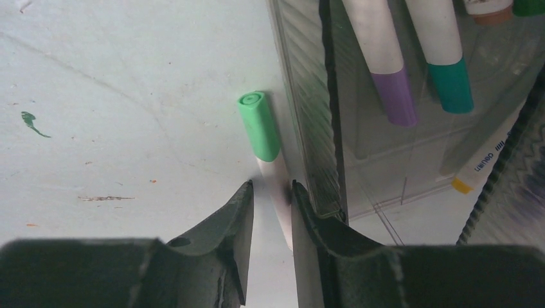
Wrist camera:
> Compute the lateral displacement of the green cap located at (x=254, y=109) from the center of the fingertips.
Left: 0.6 cm
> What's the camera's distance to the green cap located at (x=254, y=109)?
11.1 cm
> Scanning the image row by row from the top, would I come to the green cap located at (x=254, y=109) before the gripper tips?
Yes
